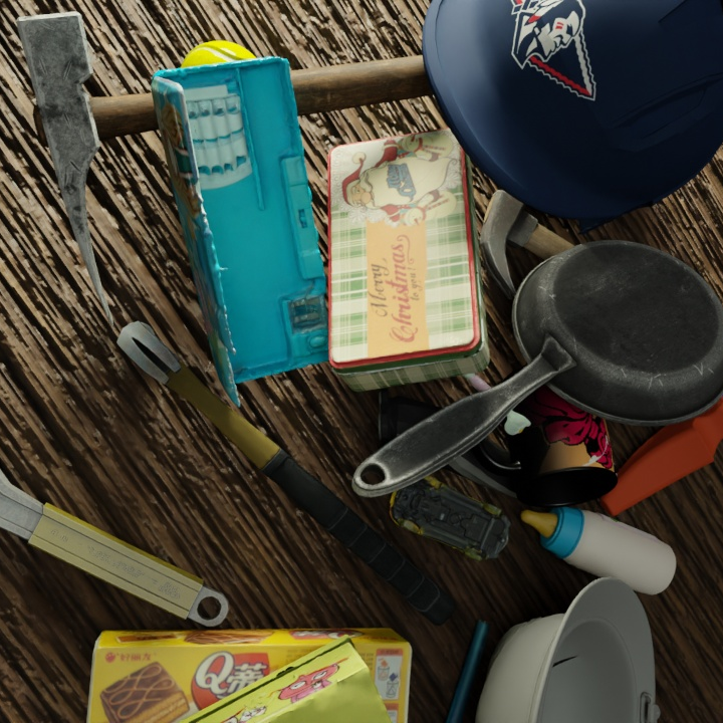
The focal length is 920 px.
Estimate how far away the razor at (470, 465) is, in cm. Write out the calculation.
Edge pixels: (379, 411), (519, 472)
True size parallel to the image plane: about 12.7 cm
Size in the image = sqrt((519 - 379)^2 + (472 - 411)^2) = 153 px
Depth = focal length * true size / size in the image = 920 * 12.7 / 153 = 76.4 cm
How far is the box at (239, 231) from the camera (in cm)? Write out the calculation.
Edge pixels: (177, 67), (237, 406)
True size parallel to the image plane: about 23.6 cm
Size in the image = sqrt((237 - 177)^2 + (406 - 67)^2) = 344 px
Depth = focal length * true size / size in the image = 920 * 23.6 / 344 = 63.1 cm
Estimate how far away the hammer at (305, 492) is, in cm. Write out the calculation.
Edge pixels: (122, 328), (447, 619)
True size parallel to the image plane: about 33.1 cm
Size in the image = sqrt((447 - 122)^2 + (619 - 328)^2) = 436 px
Depth = focal length * true size / size in the image = 920 * 33.1 / 436 = 69.8 cm
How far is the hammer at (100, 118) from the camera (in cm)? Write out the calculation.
Edge pixels: (33, 92), (429, 92)
True size parallel to the image plane: about 29.8 cm
Size in the image = 429 - 33 = 396 px
Depth = focal length * true size / size in the image = 920 * 29.8 / 396 = 69.2 cm
